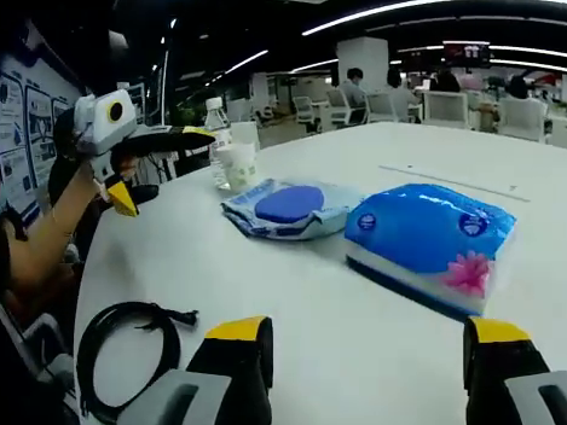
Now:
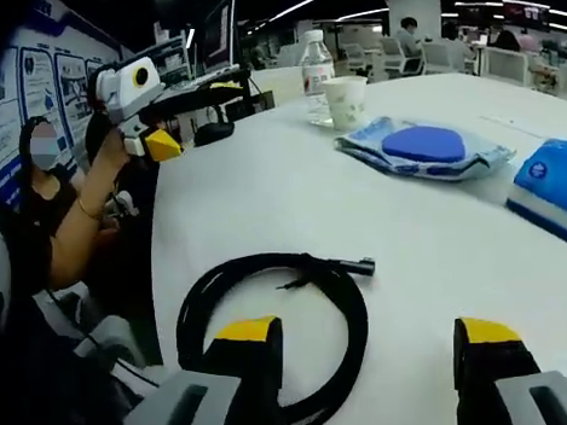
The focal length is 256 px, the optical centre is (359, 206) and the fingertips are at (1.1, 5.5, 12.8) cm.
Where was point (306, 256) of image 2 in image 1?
[154, 305]
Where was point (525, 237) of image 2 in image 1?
[357, 294]
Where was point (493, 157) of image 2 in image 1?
[332, 213]
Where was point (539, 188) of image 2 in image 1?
[370, 242]
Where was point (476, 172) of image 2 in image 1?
[317, 229]
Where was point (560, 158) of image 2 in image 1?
[391, 206]
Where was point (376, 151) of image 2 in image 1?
[246, 214]
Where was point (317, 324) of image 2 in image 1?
[145, 361]
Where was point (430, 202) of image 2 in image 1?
[276, 262]
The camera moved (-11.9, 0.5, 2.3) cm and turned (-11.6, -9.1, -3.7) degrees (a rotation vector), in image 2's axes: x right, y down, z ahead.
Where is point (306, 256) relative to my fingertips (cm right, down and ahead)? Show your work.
In image 1: (154, 305)
Lens distortion: too large to triangulate
Estimated depth ≈ 17.2 cm
Right of the camera ≈ -3.7 cm
Down from the camera ≈ 3.5 cm
From the fingertips = (right, down, depth) − fingertips = (-3.7, 3.5, 17.2) − (1.1, 5.5, 12.8) = (-4.8, -2.0, 4.4) cm
Between the fingers? no
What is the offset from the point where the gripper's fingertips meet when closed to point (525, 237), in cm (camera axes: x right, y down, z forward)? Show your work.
In image 1: (357, 294)
Lens distortion: too large to triangulate
Estimated depth ≈ 18.6 cm
Right of the camera ≈ 14.3 cm
Down from the camera ≈ 2.7 cm
From the fingertips = (right, down, depth) − fingertips = (14.3, 2.7, 18.6) − (1.1, 5.5, 12.8) = (13.2, -2.8, 5.8) cm
Between the fingers? no
